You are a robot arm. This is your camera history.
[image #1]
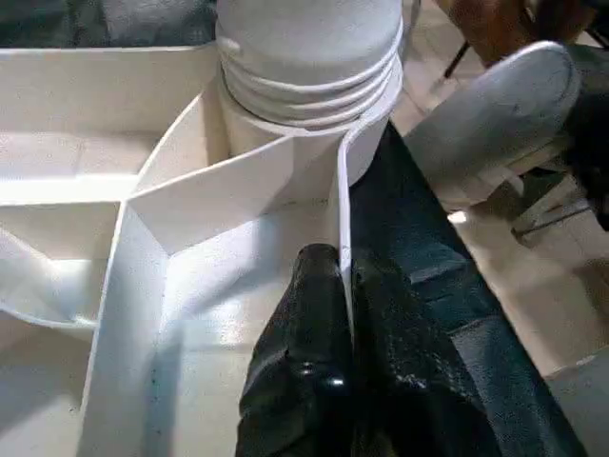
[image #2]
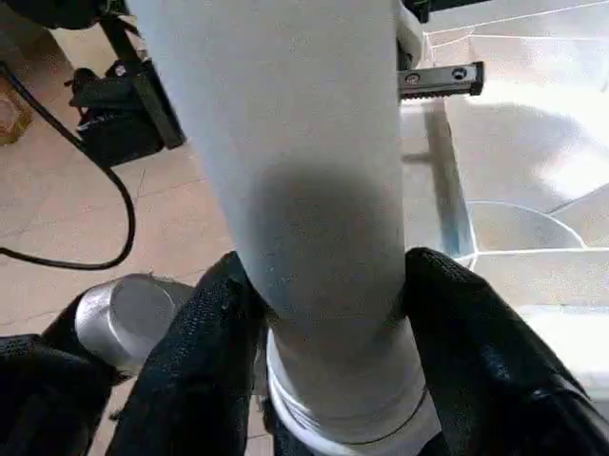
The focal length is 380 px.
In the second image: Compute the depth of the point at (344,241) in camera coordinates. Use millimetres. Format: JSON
{"result_mm": 72}

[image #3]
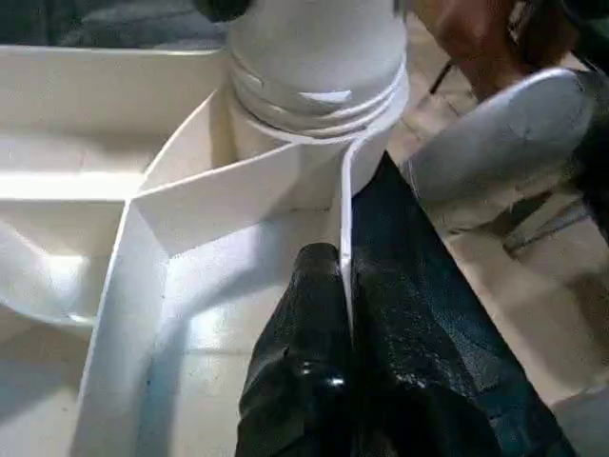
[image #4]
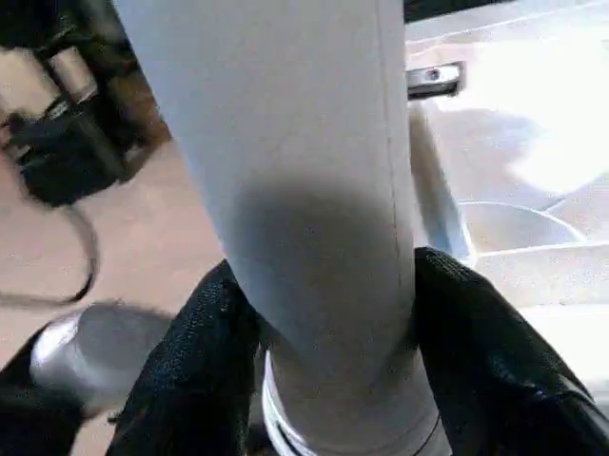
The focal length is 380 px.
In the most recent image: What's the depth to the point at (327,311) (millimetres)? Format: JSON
{"result_mm": 78}

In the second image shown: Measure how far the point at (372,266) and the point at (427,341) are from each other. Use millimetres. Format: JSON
{"result_mm": 24}

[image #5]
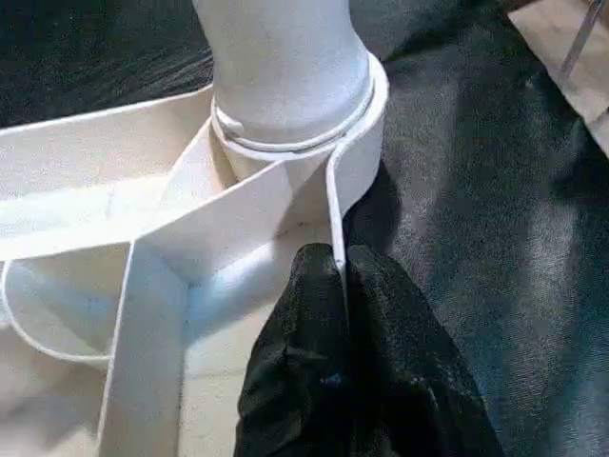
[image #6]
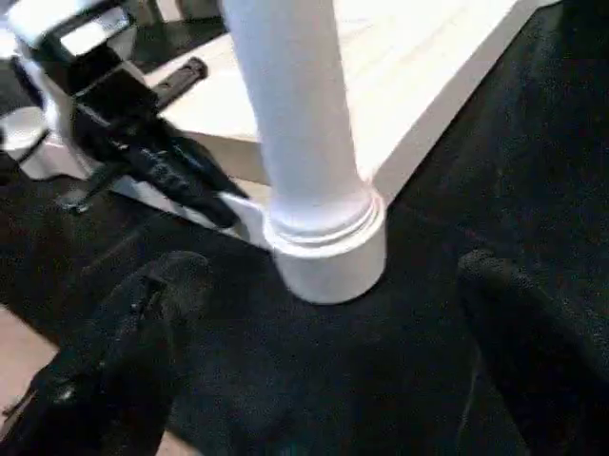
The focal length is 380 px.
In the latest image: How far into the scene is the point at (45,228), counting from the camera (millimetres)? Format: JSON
{"result_mm": 336}

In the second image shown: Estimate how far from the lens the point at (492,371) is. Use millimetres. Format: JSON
{"result_mm": 64}

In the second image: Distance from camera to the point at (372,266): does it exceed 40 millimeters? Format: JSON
{"result": true}

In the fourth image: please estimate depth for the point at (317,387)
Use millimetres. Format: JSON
{"result_mm": 94}

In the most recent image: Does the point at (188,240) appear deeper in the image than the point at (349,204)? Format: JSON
{"result": true}

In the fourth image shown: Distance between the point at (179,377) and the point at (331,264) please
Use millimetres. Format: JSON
{"result_mm": 34}

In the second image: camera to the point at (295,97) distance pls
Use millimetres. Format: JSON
{"result_mm": 56}

